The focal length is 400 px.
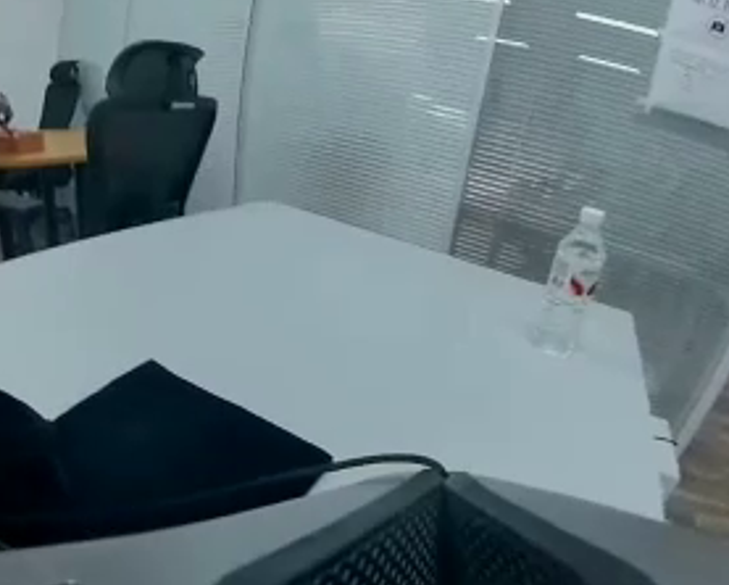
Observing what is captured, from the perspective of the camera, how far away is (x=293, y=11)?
1446 millimetres

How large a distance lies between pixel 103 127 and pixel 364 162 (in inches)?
35.37

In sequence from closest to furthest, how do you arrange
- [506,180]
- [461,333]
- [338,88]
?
[461,333] → [506,180] → [338,88]

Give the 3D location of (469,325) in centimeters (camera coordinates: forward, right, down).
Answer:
(61.6, 16.6, 5.3)

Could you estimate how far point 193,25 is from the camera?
1.728 m

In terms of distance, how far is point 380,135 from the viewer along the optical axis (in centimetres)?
143.3

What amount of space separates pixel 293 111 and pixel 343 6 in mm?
465

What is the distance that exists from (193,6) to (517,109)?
1.670 meters

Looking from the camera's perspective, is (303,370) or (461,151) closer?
(303,370)

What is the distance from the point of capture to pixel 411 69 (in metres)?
1.287

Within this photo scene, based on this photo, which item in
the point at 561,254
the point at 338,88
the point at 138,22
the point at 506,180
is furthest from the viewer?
the point at 138,22

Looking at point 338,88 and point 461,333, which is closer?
point 461,333

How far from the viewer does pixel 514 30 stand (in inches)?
42.07

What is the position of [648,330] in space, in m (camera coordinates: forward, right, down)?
(1.150, 0.973, 0.140)

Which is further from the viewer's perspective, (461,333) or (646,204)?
(646,204)

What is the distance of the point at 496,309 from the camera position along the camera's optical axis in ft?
2.238

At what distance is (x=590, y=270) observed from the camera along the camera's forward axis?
18.95 inches

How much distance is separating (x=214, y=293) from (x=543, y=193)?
1057 millimetres

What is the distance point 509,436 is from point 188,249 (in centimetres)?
65.5

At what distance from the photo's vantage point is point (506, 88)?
1147 millimetres

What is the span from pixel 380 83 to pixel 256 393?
4.232ft

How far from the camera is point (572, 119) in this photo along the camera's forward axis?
1074mm

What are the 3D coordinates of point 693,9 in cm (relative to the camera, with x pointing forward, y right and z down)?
(75.8, 92.2, -85.1)
